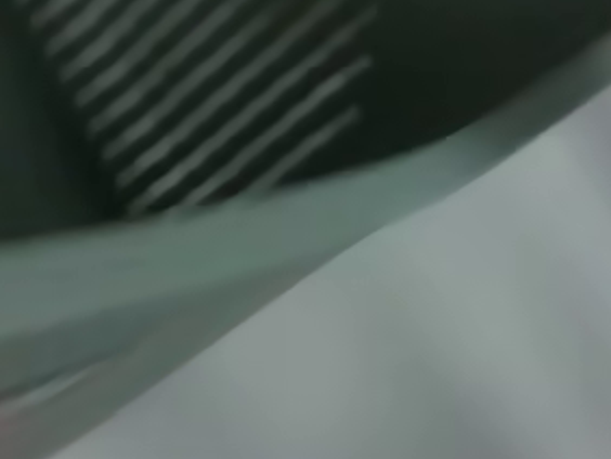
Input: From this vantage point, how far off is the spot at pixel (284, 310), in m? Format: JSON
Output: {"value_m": 0.545}
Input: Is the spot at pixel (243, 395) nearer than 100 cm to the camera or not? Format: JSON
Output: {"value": true}
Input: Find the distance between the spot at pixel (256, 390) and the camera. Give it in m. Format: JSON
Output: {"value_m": 0.497}
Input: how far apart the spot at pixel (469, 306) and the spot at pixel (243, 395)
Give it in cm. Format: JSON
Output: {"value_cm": 22.5}
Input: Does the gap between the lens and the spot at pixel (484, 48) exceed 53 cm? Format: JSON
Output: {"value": false}
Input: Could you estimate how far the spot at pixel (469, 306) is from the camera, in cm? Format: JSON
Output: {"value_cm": 68.6}
